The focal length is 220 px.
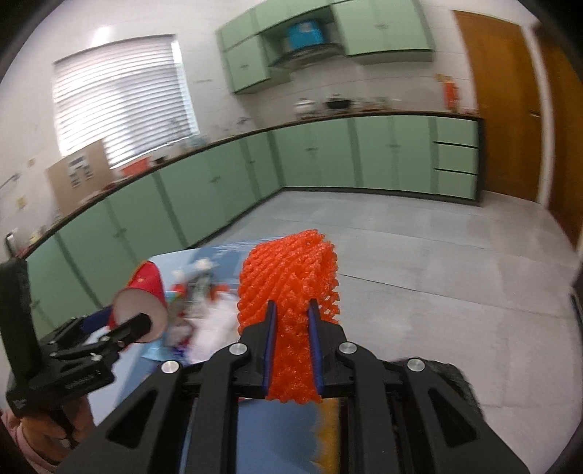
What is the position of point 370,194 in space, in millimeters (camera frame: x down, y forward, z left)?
(-525, 2032, -765)

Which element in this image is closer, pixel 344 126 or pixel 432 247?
pixel 432 247

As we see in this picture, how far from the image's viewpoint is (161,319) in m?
0.158

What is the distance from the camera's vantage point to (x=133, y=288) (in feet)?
0.477

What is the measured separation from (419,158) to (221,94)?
91.77 inches

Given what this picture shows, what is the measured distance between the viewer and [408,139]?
1523 millimetres

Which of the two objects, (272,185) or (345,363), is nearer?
(345,363)

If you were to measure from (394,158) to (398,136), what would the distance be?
7.88 inches

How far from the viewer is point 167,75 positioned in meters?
1.548

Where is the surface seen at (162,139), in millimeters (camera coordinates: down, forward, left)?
(-1087, 1775, 1298)

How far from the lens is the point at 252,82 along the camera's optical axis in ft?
6.750

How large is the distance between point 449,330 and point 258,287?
3.068 feet

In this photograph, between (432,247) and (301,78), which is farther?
(301,78)

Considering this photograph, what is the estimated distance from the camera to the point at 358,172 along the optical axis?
1972 millimetres

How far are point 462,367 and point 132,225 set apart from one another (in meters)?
2.001

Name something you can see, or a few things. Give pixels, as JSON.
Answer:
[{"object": "orange foam net", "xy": [292, 292]}, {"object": "black trash bag", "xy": [448, 379]}]

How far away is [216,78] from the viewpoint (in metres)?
2.036

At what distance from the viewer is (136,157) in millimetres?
1599
